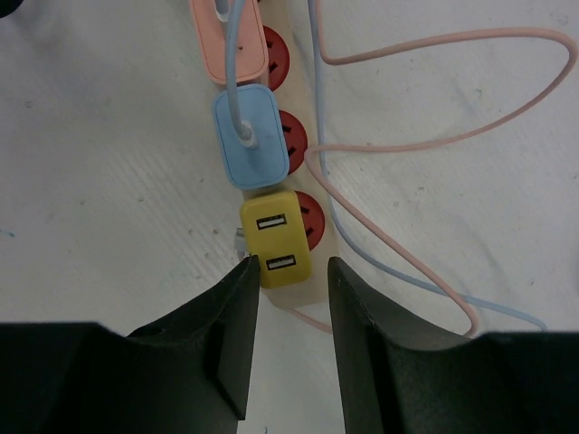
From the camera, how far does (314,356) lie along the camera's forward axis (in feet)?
0.780

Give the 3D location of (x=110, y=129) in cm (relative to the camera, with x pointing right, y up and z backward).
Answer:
(-11.3, 5.6, -21.4)

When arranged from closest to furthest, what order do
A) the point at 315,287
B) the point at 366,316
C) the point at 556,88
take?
the point at 366,316 < the point at 315,287 < the point at 556,88

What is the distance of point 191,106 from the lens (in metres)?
0.215

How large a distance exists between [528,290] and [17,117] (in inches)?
13.57

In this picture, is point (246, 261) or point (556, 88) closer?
point (246, 261)

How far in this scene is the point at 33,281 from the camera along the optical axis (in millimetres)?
224

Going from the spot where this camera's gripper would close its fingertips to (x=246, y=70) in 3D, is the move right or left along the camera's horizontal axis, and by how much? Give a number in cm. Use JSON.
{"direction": "left", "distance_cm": 1.9}

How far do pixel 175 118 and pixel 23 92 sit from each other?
91 mm

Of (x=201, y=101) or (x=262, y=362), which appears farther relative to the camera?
(x=262, y=362)

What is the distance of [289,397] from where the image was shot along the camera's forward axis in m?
0.241

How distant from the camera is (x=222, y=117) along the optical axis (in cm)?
14.6

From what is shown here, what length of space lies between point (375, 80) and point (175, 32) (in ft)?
0.405

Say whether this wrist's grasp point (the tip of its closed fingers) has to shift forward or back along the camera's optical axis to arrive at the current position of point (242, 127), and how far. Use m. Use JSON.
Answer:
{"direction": "back", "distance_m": 0.019}

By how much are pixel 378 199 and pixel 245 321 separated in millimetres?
142

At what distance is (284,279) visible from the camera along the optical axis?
0.152m

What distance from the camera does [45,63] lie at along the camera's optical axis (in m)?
0.208

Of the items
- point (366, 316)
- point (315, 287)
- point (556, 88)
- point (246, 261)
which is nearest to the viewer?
point (366, 316)

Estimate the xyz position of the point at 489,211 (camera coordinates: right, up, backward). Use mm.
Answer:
(126, 8, -231)

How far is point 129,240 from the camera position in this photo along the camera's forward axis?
223 millimetres

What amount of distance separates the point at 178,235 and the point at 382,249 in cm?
13.0

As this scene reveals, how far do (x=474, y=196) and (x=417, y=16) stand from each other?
0.385ft

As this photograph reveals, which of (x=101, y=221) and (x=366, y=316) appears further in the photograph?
(x=101, y=221)

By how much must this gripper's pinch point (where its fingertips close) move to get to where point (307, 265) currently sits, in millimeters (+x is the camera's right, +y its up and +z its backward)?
(6, 0, -2)

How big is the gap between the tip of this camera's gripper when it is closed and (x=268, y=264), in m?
0.011

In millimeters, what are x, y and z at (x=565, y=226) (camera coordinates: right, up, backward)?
(180, -3, -235)

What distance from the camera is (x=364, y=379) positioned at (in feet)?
0.231
